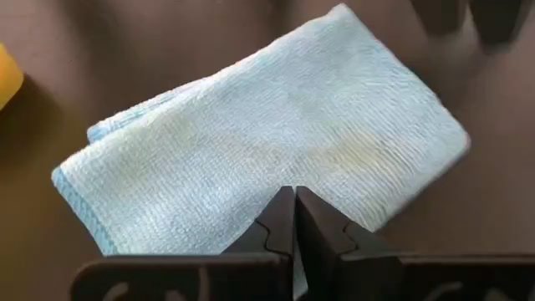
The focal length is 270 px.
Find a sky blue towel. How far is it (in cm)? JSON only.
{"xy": [259, 167], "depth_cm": 11.8}
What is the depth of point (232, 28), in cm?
18.7
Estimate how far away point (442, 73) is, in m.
0.159
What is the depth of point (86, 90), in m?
0.161
